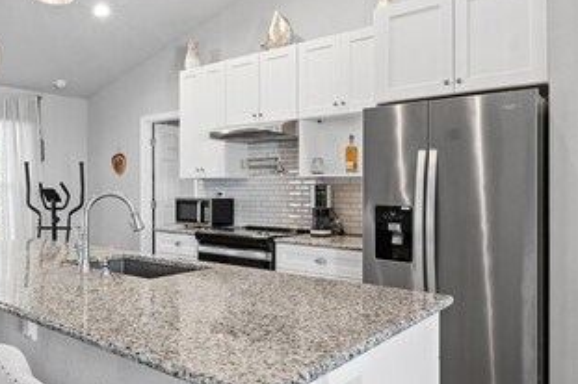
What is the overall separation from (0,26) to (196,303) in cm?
407

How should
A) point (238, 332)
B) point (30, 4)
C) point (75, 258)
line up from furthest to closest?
point (30, 4) > point (75, 258) > point (238, 332)

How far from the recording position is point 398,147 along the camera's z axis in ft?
10.4

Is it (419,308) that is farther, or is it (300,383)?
(419,308)

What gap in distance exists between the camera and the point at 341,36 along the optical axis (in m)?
3.90

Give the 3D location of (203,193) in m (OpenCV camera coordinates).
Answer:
(-0.90, 0.02, 5.46)

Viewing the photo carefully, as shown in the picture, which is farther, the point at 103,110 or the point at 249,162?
the point at 103,110

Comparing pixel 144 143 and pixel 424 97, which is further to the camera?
pixel 144 143

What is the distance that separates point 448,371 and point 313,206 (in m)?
1.74

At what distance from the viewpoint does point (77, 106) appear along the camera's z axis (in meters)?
6.37

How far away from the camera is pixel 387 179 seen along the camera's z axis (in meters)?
3.20

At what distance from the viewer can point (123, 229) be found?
600cm

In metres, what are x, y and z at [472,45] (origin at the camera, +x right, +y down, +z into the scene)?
(0.98, -0.79, 3.04)

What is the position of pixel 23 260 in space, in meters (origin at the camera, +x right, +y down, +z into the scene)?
(-1.27, 0.33, 2.43)

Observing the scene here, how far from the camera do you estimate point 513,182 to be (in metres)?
2.80

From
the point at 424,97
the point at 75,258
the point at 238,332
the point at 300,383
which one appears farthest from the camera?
the point at 424,97

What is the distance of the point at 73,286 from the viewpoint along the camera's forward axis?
1853 millimetres

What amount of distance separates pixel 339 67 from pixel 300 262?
4.67 ft

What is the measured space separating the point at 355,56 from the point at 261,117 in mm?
935

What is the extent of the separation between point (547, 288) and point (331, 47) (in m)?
2.13

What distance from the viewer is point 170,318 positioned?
4.72 ft

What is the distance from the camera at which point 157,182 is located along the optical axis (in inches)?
226

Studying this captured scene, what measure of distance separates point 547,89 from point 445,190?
70 centimetres
